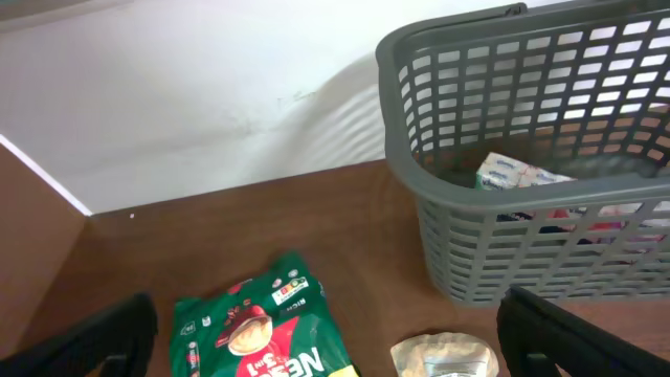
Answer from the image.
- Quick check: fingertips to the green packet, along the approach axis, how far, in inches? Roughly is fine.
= 8
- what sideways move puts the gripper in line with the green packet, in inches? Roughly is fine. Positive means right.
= -4
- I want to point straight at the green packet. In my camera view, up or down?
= down
